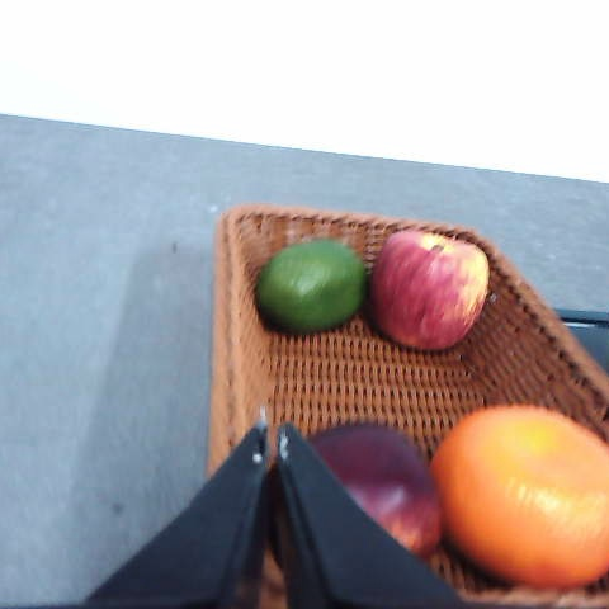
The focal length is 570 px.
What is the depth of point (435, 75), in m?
0.681
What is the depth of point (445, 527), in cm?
23.4
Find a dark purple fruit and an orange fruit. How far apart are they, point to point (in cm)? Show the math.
Dark purple fruit: pixel (378, 482), depth: about 20.7 cm
Orange fruit: pixel (534, 492), depth: about 21.6 cm
Offset across the image: about 6.0 cm
Depth offset = 21.6 - 20.7 = 0.9 cm
Straight-line distance = sqrt(offset across the image^2 + depth offset^2) = sqrt(6.0^2 + 0.9^2) = 6.1 cm
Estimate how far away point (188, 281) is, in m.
0.431
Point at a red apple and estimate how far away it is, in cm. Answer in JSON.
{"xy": [429, 287], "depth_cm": 33.8}
